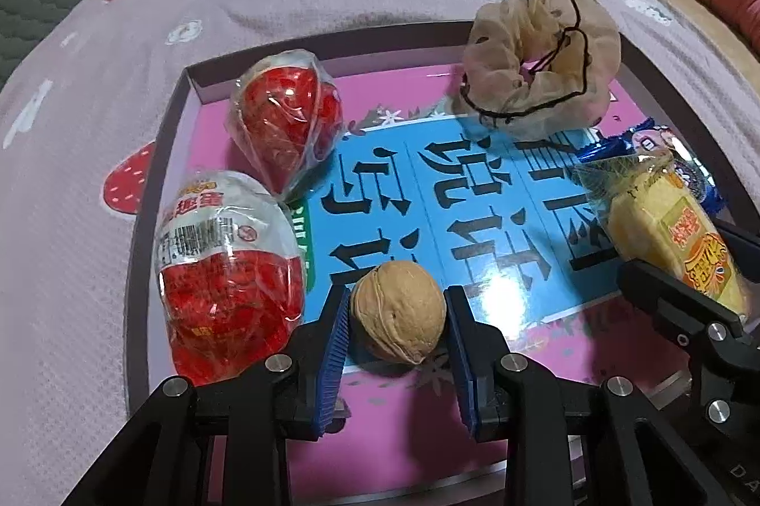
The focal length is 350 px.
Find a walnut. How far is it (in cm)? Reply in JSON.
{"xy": [399, 311], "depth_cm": 10.2}
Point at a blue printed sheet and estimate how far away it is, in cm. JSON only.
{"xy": [463, 213], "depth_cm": 15.4}
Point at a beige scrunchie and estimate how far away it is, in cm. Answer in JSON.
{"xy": [537, 71], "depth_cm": 16.8}
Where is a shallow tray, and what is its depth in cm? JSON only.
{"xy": [155, 179], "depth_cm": 13.5}
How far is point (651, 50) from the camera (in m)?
0.246
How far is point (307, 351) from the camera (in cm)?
8.4
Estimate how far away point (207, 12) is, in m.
0.255
